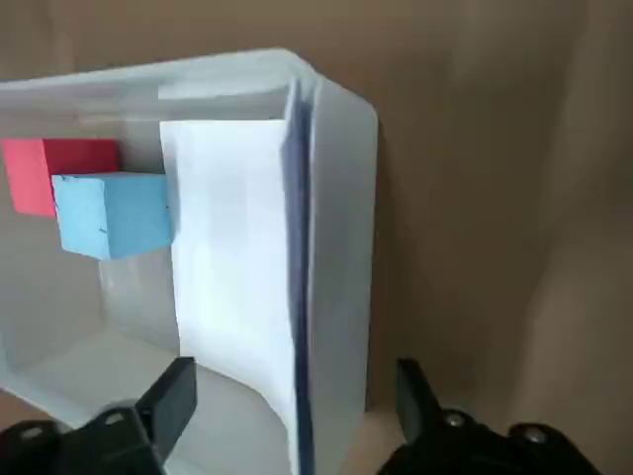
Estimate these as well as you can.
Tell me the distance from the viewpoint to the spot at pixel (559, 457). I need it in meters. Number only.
0.084
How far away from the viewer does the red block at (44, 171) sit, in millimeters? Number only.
294
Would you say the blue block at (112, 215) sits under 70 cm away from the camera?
Yes
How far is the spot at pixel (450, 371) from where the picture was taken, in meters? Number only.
0.238
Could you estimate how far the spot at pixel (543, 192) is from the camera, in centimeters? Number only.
19.5
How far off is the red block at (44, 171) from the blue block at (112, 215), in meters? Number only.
0.073
